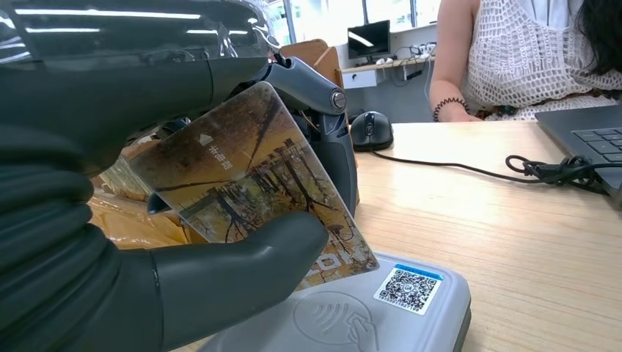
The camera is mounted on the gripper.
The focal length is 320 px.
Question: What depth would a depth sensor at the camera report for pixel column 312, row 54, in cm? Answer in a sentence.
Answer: Looking through the camera, pixel column 312, row 54 is about 21.9cm away.

